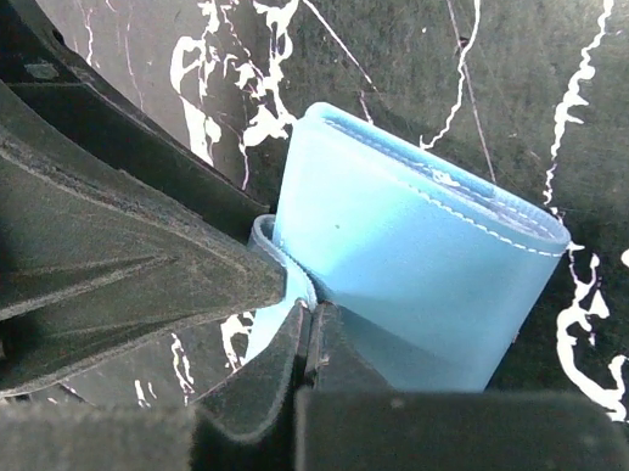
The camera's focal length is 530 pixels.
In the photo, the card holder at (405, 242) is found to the right of the gripper.
